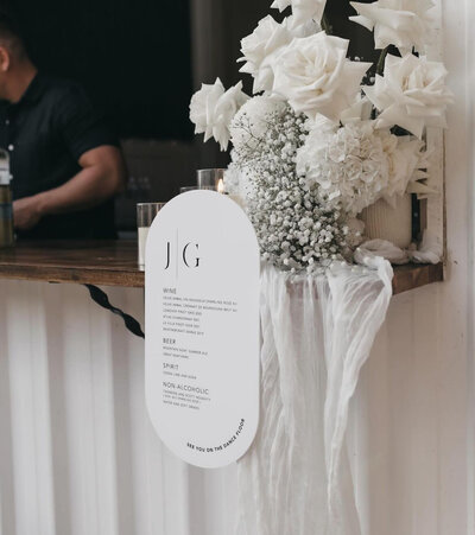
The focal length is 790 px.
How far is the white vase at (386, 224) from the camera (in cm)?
108.0
